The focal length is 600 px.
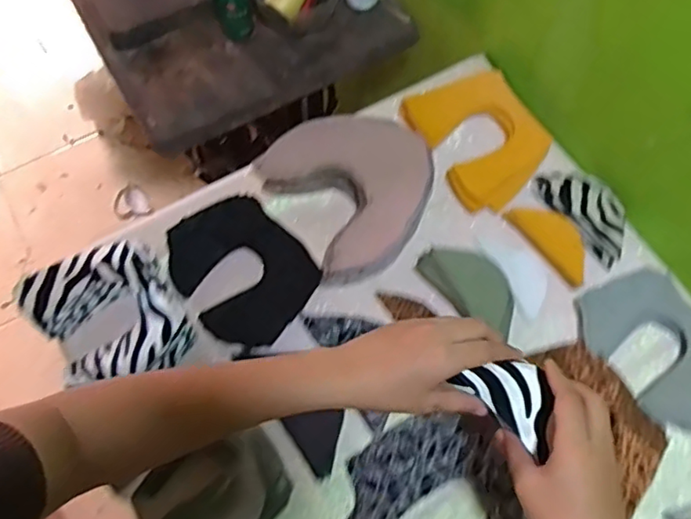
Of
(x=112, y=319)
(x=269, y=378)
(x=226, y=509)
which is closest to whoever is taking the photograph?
(x=269, y=378)

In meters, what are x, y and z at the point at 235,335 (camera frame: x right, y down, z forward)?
(-0.116, 0.081, 0.630)

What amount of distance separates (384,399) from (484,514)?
8.52 inches

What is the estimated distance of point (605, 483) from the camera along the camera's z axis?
379 millimetres

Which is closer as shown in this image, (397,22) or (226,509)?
(226,509)

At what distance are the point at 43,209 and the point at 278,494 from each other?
125.8 cm

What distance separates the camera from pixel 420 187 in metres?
0.652

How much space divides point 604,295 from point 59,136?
1459 mm

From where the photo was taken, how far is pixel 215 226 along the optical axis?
25.14 inches

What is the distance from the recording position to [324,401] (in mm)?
415

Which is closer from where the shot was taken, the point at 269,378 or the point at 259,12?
the point at 269,378

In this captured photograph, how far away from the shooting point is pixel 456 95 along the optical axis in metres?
0.706

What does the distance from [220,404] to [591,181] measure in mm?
490

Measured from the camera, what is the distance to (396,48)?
0.800 meters

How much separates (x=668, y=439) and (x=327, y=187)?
17.24 inches

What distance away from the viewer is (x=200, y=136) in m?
0.766

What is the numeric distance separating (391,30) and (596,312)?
1.442ft

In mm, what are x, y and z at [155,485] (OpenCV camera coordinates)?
(-182, 216, 569)

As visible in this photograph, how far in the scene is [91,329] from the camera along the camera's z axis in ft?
2.108

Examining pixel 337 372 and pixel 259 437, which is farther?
pixel 259 437

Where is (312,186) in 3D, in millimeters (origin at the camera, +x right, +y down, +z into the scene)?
(-37, -83, 679)

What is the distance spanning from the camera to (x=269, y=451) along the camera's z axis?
54.1 cm

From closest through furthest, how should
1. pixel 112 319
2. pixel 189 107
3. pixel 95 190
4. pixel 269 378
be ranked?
pixel 269 378
pixel 112 319
pixel 189 107
pixel 95 190
